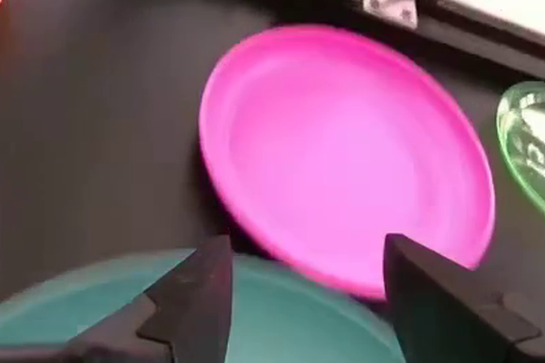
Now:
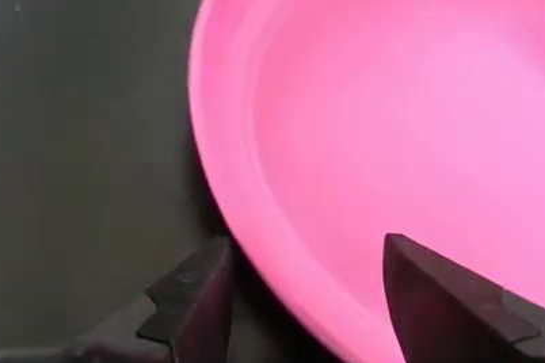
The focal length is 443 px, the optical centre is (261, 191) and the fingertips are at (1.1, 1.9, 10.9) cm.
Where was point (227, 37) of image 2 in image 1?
[219, 101]
